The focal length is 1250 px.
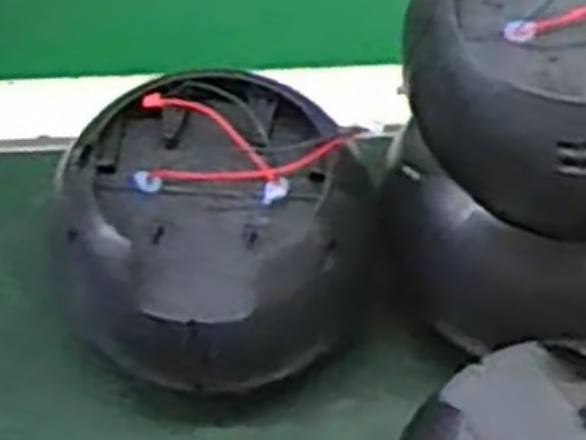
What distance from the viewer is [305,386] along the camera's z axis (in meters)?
0.53

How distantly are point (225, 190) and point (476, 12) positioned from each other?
12.2cm

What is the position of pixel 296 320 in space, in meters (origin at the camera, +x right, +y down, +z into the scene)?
(0.001, 0.042, 0.523)

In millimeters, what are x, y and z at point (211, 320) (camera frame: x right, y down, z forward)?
(-31, 38, 468)

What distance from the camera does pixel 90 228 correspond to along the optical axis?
47.5 cm

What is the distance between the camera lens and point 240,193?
49.7 cm

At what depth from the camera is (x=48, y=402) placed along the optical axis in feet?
1.76

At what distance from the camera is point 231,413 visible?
1.725 feet

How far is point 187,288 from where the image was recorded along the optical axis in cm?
47.3

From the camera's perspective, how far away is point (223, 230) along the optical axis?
49.0cm

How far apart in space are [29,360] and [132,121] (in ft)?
0.40

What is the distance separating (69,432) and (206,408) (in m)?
0.06

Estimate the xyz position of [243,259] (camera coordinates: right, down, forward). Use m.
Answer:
(-0.019, 0.015, 0.484)

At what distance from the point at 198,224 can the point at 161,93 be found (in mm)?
59

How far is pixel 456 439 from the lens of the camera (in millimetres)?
419

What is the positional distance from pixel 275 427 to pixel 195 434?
3.4 centimetres

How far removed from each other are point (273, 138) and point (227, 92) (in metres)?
0.03

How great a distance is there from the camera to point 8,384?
542 millimetres
